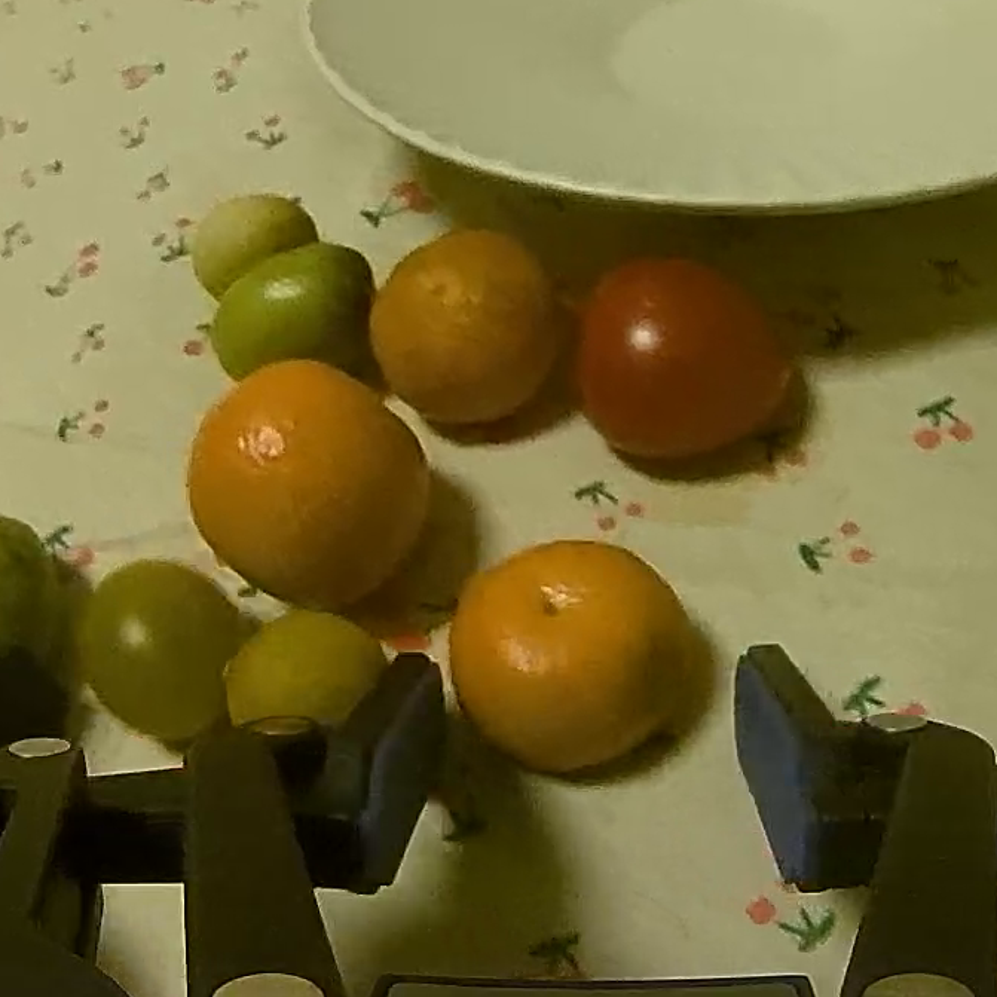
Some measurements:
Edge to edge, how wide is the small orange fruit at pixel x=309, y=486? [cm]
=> 4.0
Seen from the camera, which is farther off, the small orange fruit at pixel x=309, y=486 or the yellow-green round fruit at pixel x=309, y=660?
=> small orange fruit
